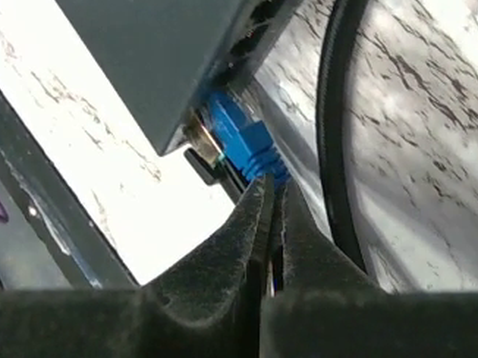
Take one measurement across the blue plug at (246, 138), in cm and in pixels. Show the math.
True span ≈ 1.4 cm
Edge pixels: (223, 151), (266, 129)
Span in the image = √((266 - 223)² + (151 - 129)²) = 48 px
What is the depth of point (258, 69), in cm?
16.4
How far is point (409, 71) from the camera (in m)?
0.13
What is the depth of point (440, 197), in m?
0.14
